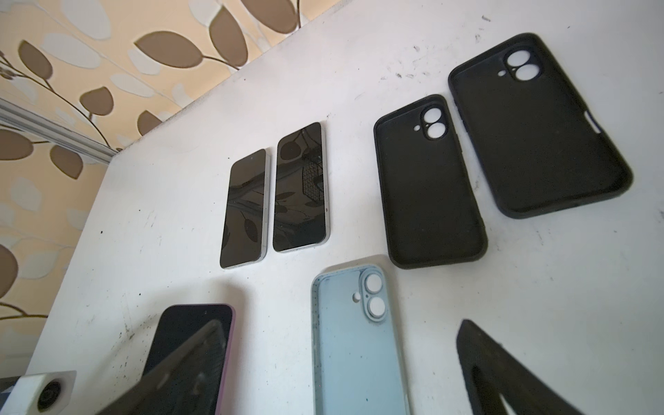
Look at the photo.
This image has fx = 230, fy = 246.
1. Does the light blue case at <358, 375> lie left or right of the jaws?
right
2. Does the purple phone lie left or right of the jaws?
left
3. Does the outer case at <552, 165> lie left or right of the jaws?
right
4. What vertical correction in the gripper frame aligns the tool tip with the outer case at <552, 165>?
up by 3.4 cm
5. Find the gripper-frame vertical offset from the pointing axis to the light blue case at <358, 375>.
down by 10.9 cm
